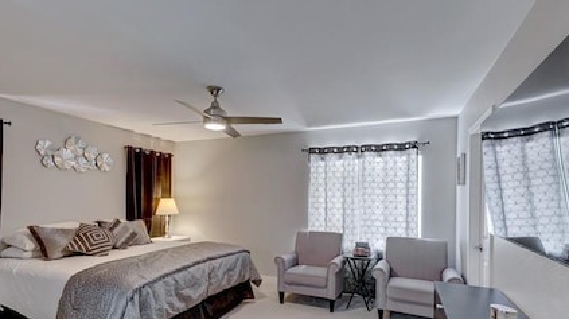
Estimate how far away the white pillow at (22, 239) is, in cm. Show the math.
Endpoints: (2, 242), (34, 238)
Real size: about 33.3 cm
Apparent size = sqrt((34 - 2)^2 + (242 - 238)^2) = 32 px
Focal length: about 320 px
Distance from the camera = focal length * real size / apparent size = 320 * 33.3 / 32 = 333.0 cm
